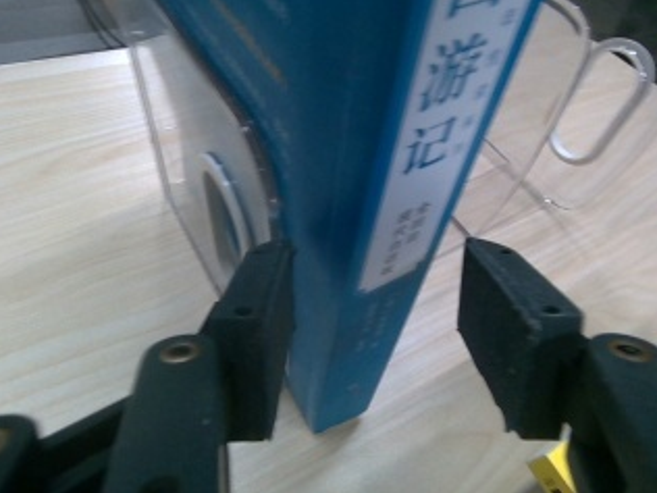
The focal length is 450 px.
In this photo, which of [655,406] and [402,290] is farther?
[402,290]

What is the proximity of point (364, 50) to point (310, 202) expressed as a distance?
34mm

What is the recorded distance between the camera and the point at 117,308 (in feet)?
0.731

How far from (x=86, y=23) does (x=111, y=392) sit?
1.494 m

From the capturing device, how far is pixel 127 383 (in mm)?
203

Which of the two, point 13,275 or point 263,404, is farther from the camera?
point 13,275

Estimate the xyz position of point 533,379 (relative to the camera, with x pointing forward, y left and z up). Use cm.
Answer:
(6.9, -3.2, -2.1)

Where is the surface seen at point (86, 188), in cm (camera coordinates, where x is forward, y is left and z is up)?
(26.2, 14.1, 3.4)

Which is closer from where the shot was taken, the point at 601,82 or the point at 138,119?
the point at 138,119

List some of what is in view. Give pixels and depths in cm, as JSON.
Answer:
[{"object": "blue book", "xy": [362, 152], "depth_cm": 9.5}]

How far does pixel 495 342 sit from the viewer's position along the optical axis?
8.1cm

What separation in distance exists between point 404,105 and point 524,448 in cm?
20.0

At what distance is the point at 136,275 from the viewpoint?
23.5cm

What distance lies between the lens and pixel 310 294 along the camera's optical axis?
0.132 metres

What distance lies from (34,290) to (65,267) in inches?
0.69

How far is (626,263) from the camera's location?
31.0 cm

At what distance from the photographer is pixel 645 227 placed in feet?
1.104

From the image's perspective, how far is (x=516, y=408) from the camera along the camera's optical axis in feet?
0.240
